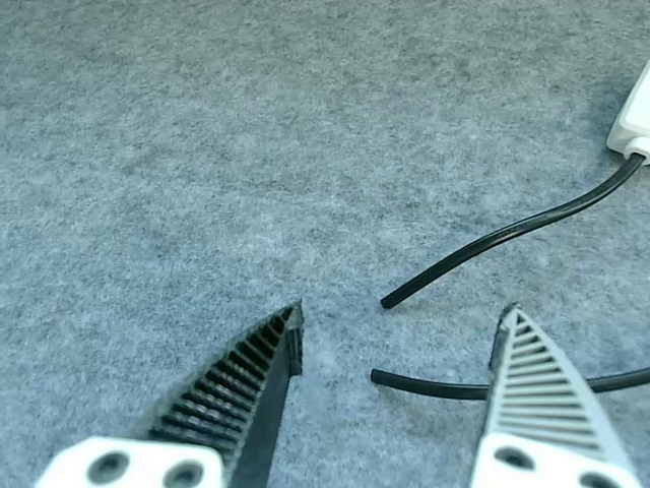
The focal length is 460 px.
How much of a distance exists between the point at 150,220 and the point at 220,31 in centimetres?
15.6

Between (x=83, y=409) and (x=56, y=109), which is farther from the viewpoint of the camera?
(x=56, y=109)

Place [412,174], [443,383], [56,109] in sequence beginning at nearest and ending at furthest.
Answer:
[443,383] → [412,174] → [56,109]

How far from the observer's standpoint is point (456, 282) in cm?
20.0

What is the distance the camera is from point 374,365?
18.5 centimetres

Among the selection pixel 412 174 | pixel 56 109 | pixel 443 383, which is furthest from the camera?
pixel 56 109

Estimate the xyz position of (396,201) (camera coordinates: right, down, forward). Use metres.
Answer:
(0.036, -0.022, 0.225)

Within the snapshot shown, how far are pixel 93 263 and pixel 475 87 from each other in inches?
8.80

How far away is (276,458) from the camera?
0.171 metres

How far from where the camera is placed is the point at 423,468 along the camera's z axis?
16.4cm

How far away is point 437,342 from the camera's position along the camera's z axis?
0.187 metres

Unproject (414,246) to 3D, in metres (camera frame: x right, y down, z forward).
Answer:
(0.042, 0.000, 0.211)

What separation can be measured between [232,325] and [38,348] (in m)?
0.088

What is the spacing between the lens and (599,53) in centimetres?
26.2

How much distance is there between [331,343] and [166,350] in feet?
0.234

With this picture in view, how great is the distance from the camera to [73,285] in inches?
8.67

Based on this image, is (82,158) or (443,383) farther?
(82,158)

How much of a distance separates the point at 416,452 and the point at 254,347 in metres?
0.091

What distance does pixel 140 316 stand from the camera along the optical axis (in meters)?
0.207

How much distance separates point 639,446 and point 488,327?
6.3cm

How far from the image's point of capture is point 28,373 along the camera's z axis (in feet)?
0.652

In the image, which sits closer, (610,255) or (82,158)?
(610,255)

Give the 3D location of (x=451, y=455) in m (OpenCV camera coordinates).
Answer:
(0.045, 0.075, 0.165)
